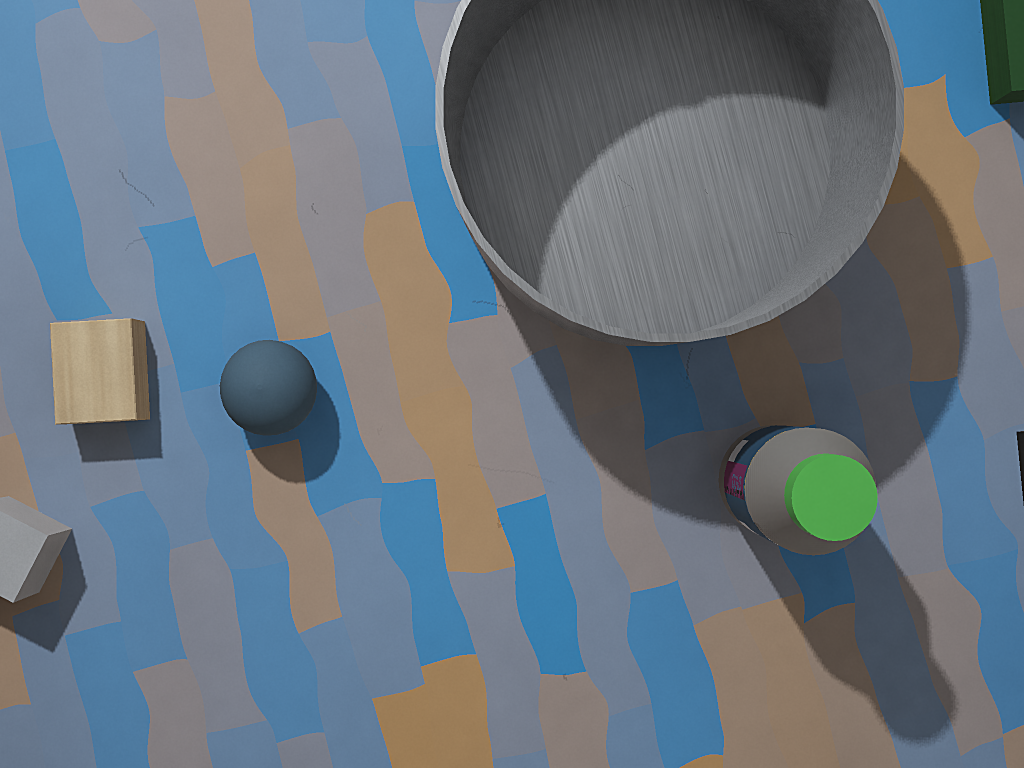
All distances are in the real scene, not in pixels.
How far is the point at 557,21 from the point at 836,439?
0.715ft

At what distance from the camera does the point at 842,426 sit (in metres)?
0.584

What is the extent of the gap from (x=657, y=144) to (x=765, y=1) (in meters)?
0.074

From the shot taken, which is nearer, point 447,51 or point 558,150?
point 447,51

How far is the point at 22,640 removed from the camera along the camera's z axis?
58.2cm

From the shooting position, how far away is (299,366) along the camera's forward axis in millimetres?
554

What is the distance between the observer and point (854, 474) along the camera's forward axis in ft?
1.554

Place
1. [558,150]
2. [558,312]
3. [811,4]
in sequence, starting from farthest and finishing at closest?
[558,150], [811,4], [558,312]

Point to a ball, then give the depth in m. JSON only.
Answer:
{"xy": [268, 387], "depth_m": 0.545}

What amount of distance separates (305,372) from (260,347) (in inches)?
0.82

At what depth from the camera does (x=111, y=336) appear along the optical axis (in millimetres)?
562

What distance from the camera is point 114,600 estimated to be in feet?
1.912

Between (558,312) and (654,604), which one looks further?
(654,604)

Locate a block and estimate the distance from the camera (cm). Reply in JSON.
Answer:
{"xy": [99, 371], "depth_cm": 56.2}

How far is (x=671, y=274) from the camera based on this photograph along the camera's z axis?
1.906 feet

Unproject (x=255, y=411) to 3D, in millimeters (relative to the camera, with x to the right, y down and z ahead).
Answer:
(-103, 11, 547)

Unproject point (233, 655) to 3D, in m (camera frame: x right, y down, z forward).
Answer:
(-0.119, 0.116, 0.582)

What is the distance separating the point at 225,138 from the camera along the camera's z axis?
586 mm

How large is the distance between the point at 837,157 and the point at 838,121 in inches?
0.59
